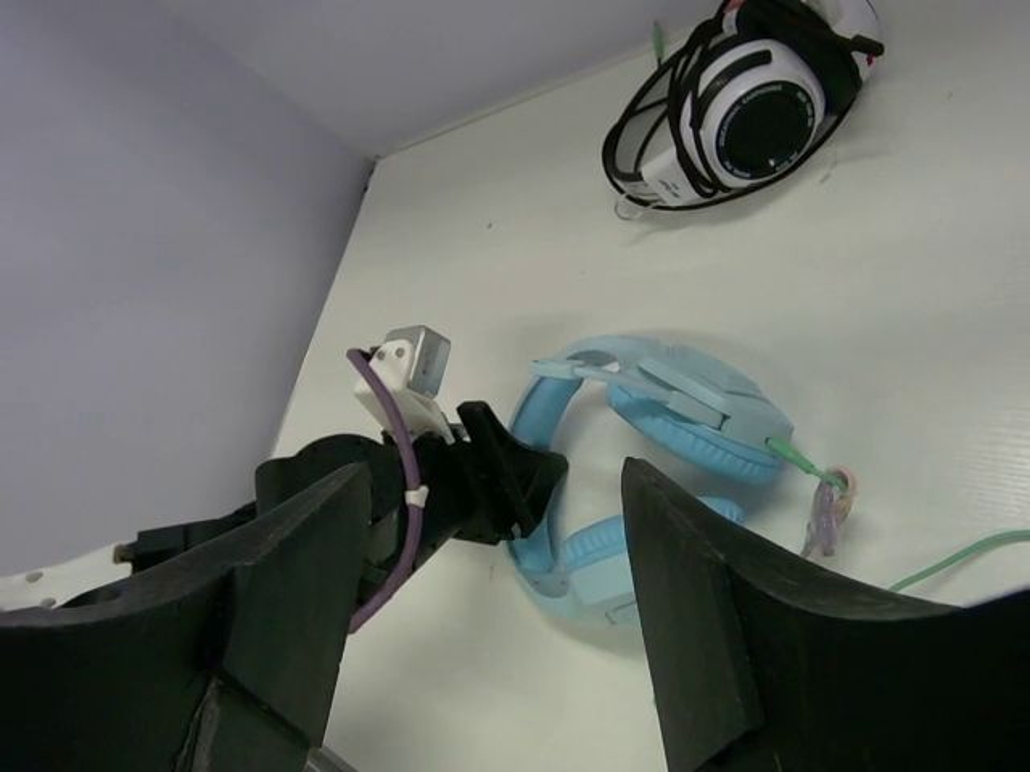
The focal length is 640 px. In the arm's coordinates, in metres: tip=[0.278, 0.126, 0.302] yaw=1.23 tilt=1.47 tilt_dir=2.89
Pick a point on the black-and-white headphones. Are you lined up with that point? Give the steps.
Black-and-white headphones: at (763, 81)
Spot straight below the gripper: (850, 641)
Error right in the picture ≈ 0.062 m (measured parallel to the ground, though from here the point appears left of the landing spot)
Error up in the picture ≈ 0.310 m
Picture right, in the arm's axes = (cos(yaw), sin(yaw)) = (cos(1.23), sin(1.23)) = (0.334, 0.942)
Picture up, in the arm's axes = (-sin(yaw), cos(yaw)) = (-0.942, 0.334)
Move = error right × picture right + error up × picture up = 0.062 × (0.334, 0.942) + 0.310 × (-0.942, 0.334) = (-0.271, 0.162) m
Goal = tip + move = (0.278, 0.126) + (-0.271, 0.162) = (0.007, 0.288) m
Length of the move = √((-0.271)² + 0.162²) = 0.316 m
Lined up (within 0.02 m)? 0.316 ≥ 0.02, so no
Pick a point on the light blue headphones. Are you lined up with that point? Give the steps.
Light blue headphones: at (678, 394)
Spot straight below the gripper: (850, 641)
Error right in the picture ≈ -0.032 m
Error up in the picture ≈ 0.121 m
Picture right, in the arm's axes = (cos(yaw), sin(yaw)) = (cos(1.23), sin(1.23)) = (0.334, 0.942)
Picture up, in the arm's axes = (-sin(yaw), cos(yaw)) = (-0.942, 0.334)
Move = error right × picture right + error up × picture up = -0.032 × (0.334, 0.942) + 0.121 × (-0.942, 0.334) = (-0.125, 0.010) m
Goal = tip + move = (0.278, 0.126) + (-0.125, 0.010) = (0.153, 0.136) m
Length of the move = √((-0.125)² + 0.010²) = 0.125 m
Lined up (within 0.02 m)? 0.125 ≥ 0.02, so no
